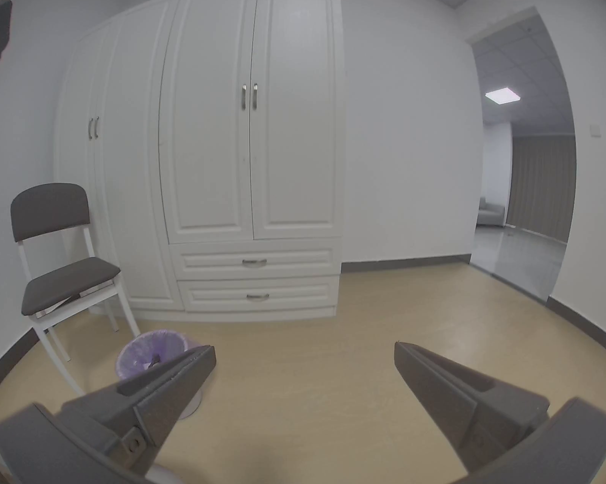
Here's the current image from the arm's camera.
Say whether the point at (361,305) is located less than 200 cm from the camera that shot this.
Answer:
yes
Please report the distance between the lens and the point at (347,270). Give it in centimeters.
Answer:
roughly 157.3 cm
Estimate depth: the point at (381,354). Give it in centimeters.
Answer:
roughly 73.6 cm
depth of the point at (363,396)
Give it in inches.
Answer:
roughly 21.6 in
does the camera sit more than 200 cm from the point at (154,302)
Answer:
no
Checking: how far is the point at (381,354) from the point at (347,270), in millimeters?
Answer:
roughly 873 mm
